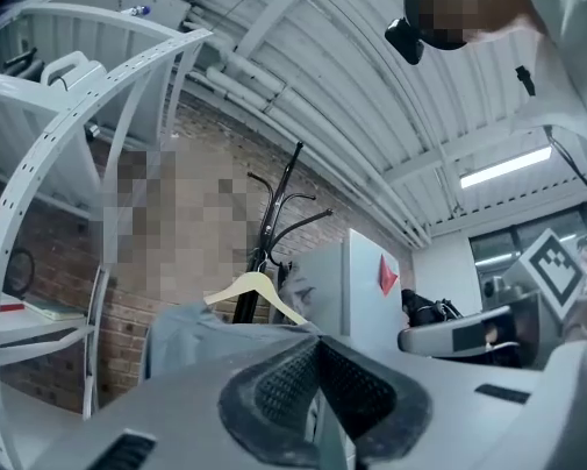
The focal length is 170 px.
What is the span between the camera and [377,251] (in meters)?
0.76

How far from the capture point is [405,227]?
2299 mm

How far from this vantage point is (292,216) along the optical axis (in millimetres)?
1357

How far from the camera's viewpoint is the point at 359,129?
156.4 centimetres

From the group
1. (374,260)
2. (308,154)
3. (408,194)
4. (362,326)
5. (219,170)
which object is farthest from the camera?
(408,194)

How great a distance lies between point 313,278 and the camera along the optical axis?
74.8 centimetres

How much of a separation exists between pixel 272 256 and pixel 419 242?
9.039 feet

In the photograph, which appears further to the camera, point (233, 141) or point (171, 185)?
point (233, 141)

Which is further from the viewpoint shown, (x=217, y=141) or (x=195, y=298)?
(x=217, y=141)

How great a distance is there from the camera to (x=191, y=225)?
892 millimetres

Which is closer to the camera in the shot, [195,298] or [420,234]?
[195,298]

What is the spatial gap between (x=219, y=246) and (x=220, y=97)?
4.148ft

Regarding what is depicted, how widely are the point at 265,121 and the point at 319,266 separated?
116.2 centimetres

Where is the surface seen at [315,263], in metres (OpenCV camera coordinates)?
(0.098, 0.128, 0.772)

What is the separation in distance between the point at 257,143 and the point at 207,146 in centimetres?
42.1

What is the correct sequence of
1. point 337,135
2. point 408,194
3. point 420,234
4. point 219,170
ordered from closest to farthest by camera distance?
point 219,170 < point 337,135 < point 408,194 < point 420,234

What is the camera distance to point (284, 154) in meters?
1.52

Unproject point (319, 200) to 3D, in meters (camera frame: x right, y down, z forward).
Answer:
(0.236, -0.324, 1.622)

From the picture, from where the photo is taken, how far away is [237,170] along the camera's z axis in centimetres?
116.9

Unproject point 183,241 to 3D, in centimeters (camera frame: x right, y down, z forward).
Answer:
(-56.9, 2.6, 84.2)

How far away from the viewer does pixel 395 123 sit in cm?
140.5

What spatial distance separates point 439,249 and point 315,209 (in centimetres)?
267.4

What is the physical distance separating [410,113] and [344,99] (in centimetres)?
64.0
